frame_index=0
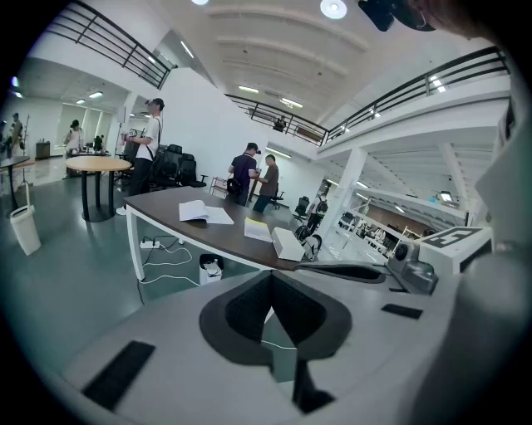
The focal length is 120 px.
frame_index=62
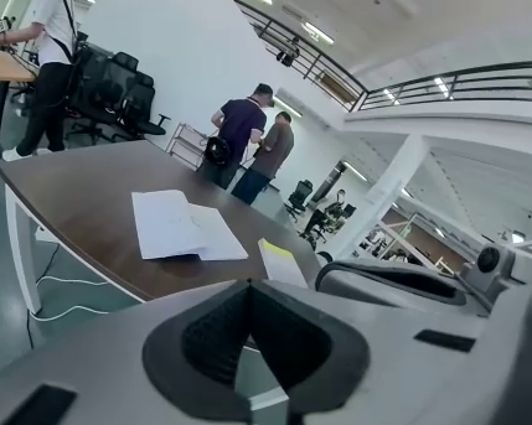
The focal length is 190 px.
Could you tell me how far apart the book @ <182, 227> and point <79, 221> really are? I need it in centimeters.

26 cm

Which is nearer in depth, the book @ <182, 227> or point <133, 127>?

the book @ <182, 227>

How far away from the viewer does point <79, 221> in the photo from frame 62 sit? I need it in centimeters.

30 cm

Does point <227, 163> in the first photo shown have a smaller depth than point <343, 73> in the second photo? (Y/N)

Y

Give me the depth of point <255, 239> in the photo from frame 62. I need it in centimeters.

79 cm

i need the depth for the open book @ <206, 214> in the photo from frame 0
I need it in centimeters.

75 cm

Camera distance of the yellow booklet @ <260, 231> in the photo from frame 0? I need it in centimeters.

92 cm

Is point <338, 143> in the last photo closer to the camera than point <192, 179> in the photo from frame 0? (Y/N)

N

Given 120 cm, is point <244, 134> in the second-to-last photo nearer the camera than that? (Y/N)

N

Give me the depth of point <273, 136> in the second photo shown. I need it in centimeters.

194 cm

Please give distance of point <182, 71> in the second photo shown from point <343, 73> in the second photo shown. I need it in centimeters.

399 cm

